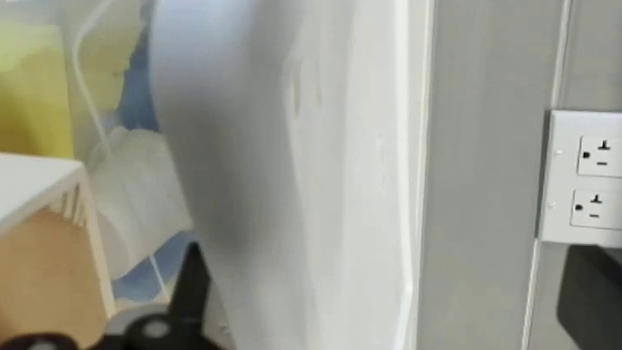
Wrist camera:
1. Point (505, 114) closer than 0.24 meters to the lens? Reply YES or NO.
NO
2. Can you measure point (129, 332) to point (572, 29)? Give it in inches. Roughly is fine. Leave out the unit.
19
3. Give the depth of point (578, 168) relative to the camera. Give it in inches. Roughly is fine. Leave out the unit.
21
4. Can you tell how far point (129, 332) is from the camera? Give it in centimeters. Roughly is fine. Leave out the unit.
11
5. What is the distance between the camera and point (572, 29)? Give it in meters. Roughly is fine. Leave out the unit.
0.50
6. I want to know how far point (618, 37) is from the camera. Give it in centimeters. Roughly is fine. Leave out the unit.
50
